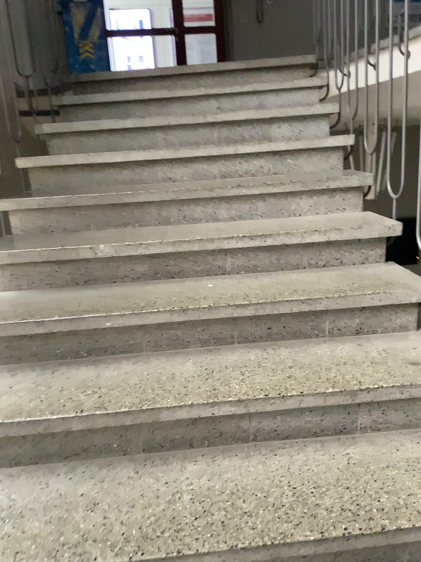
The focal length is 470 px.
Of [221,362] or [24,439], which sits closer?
[24,439]

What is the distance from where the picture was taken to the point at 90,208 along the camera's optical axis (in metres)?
2.10

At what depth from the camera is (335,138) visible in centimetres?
229

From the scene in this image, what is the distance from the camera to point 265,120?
2510 mm

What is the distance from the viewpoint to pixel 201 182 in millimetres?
2084

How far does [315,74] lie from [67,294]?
1.95 meters

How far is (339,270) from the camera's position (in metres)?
1.74

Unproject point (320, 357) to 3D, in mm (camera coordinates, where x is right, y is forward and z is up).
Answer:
(340, 1434, -255)

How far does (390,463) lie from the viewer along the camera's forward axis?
1.19 m

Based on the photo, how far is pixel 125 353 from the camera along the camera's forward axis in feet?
5.02

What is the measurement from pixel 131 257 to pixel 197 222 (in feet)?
1.12

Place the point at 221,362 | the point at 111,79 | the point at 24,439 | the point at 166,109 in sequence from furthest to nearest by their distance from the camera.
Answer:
the point at 111,79, the point at 166,109, the point at 221,362, the point at 24,439

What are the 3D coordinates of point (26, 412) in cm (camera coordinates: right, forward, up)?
(-49, 125, -37)

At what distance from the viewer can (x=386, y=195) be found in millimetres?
1898

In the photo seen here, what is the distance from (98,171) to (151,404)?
1.41 meters

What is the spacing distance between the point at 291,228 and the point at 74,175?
116 centimetres

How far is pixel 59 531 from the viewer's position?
3.44 ft

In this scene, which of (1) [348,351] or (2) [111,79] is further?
(2) [111,79]

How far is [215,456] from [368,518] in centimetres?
41

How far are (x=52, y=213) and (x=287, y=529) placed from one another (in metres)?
1.60

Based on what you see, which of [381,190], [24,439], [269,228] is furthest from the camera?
[381,190]

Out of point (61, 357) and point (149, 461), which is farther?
point (61, 357)

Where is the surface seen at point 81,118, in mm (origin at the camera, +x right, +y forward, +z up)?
(-736, 2672, 895)
